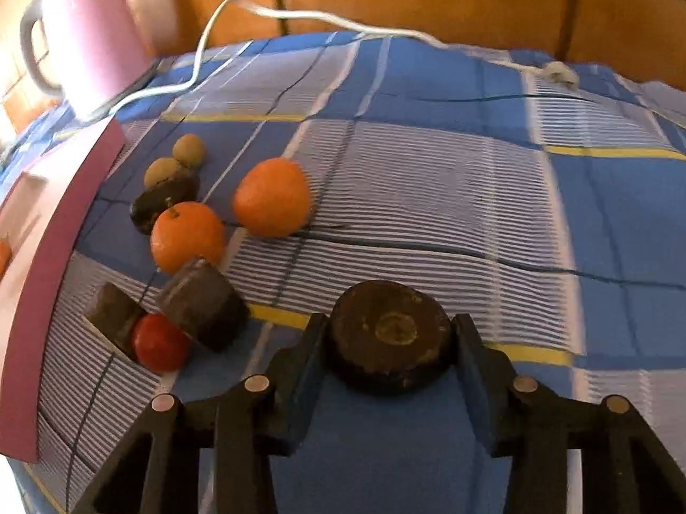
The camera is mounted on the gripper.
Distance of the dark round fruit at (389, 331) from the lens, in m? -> Close to 0.105 meters.
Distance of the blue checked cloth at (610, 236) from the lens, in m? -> Close to 0.160 meters.
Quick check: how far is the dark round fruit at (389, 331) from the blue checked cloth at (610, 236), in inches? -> About 5.7 inches.
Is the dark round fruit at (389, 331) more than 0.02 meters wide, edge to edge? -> Yes.
